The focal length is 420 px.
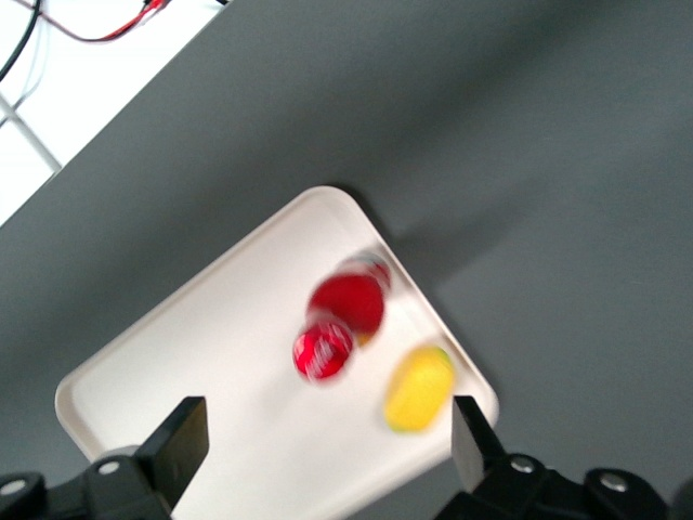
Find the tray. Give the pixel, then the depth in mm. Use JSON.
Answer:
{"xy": [194, 379], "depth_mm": 403}

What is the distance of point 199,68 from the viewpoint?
365 mm

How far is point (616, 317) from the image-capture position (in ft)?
1.171

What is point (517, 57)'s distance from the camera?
33.7 cm

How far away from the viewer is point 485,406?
37.7 cm

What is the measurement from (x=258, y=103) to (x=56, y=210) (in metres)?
0.223

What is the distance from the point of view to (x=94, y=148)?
0.385 m

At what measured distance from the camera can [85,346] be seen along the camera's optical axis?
412 millimetres

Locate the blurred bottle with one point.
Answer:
[341,313]

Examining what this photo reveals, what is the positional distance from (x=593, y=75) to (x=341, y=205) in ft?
0.755

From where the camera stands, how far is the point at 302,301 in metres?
0.382

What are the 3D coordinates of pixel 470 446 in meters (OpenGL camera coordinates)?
(0.032, -0.050, -0.111)

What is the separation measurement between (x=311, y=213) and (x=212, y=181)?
95 millimetres

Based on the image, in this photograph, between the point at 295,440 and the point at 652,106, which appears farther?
the point at 295,440

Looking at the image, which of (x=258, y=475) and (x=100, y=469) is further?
(x=258, y=475)

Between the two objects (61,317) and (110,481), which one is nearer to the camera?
(110,481)

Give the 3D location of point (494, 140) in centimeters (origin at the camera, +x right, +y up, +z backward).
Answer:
(11.9, 10.1, -34.8)

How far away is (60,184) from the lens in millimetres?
393

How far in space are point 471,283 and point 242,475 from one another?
29.2 centimetres
